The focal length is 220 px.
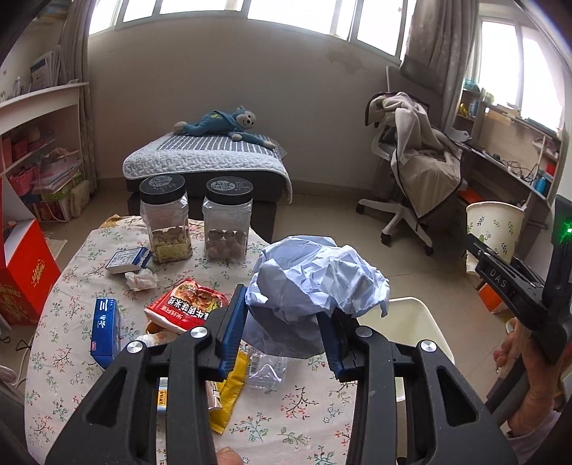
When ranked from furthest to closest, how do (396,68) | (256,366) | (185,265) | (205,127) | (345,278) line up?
(396,68)
(205,127)
(185,265)
(256,366)
(345,278)

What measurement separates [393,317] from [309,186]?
1088mm

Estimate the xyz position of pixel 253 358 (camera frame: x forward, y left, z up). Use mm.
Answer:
(262, 38, -162)

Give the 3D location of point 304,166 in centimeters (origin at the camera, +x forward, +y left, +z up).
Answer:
(133.3, -13.9, 44.2)

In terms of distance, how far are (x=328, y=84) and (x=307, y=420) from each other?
140.7cm

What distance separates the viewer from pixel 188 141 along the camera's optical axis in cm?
74.2

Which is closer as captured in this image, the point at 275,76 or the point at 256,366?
the point at 256,366

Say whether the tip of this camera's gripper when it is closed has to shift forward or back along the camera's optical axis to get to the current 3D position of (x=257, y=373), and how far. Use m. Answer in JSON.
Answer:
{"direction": "forward", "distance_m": 0.115}

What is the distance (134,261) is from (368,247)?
1.018m

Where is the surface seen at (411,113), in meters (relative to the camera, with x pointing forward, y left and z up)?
(0.762, -0.592, 0.560)

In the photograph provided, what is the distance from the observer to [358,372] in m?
0.064

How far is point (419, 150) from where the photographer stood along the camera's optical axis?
35.81 inches

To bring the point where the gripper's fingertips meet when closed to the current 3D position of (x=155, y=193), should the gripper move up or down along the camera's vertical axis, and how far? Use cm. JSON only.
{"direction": "up", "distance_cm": 10.8}

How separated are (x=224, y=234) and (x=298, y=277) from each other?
34.8 centimetres

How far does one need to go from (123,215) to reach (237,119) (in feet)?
2.442

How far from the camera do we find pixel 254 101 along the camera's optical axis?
3.379ft

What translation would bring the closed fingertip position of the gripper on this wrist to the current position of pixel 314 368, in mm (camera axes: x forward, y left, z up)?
(167, -51, -171)

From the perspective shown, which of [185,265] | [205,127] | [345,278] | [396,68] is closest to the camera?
[345,278]

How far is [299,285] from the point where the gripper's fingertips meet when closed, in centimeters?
4.6

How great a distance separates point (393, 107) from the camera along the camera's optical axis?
2.771 ft

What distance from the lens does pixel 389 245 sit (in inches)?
43.65

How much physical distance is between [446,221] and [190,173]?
173.2cm

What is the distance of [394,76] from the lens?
36.34 inches

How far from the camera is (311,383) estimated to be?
276 millimetres

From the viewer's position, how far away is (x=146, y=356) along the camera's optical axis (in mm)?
60

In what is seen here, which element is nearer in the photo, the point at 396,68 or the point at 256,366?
the point at 256,366

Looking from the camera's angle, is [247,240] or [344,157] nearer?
[247,240]
